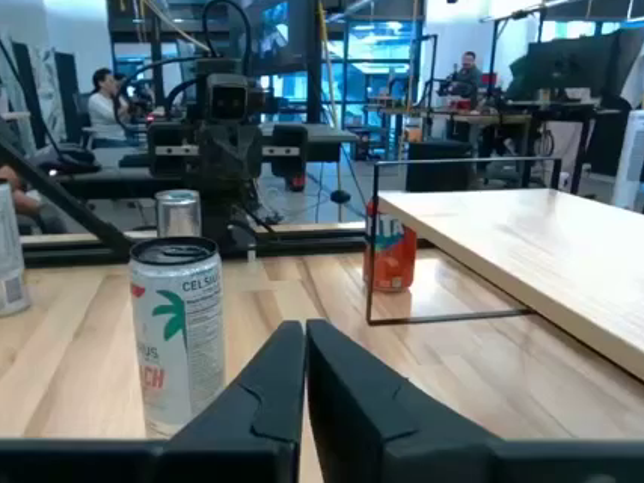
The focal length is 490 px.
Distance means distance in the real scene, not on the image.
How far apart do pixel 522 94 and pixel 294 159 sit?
4.408m

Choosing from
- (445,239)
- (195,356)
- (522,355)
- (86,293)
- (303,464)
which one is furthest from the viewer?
(86,293)

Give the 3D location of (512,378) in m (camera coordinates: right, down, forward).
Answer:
(0.173, 0.126, 0.470)

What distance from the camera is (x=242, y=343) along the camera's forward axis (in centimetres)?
50.4

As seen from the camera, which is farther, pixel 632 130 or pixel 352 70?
pixel 352 70

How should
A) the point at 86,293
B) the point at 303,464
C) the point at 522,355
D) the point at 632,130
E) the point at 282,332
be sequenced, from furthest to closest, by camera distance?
the point at 632,130 → the point at 86,293 → the point at 522,355 → the point at 303,464 → the point at 282,332

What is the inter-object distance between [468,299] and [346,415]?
1.944 ft

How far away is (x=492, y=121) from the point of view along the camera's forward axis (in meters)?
4.613

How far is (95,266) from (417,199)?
48.4 cm

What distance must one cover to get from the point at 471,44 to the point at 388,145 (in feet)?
3.943

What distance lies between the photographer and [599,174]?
4.322 m

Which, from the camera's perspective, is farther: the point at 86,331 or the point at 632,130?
the point at 632,130

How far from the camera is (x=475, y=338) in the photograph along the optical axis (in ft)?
1.765

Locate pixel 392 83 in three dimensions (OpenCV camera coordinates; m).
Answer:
(0.660, -1.496, 4.813)

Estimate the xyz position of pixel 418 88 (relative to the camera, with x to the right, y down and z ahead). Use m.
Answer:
(0.908, -1.462, 4.870)

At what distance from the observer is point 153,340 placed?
283mm

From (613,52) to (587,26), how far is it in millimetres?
896

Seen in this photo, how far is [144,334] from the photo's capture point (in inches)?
11.23

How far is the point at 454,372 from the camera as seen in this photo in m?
0.473

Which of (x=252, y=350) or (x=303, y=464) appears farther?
(x=252, y=350)

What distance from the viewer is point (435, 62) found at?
4.831 meters

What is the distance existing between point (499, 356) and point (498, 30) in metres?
4.894

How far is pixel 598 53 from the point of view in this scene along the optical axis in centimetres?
399.8
